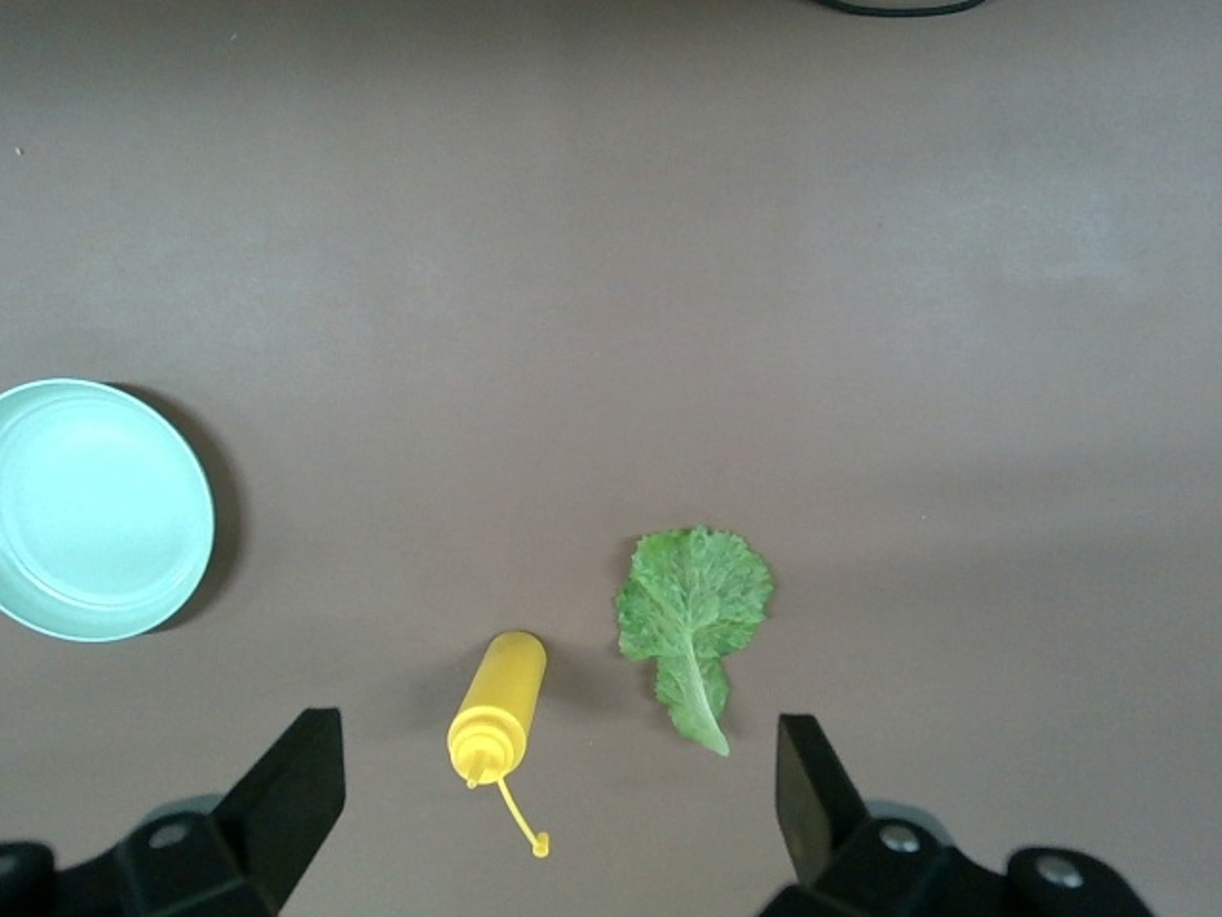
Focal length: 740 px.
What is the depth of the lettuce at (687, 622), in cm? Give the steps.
Physical size: about 14.1 cm
Opposite edges: (664, 706), (713, 529)
Size in pixels = sqrt((713 - 664)^2 + (706 - 529)^2) = 184 px
Distance from the camera = focal length * physical size / size in pixels = 740 * 14.1 / 184 = 56.7 cm
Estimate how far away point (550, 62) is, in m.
0.52
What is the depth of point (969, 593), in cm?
56.7
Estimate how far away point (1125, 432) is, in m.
0.55
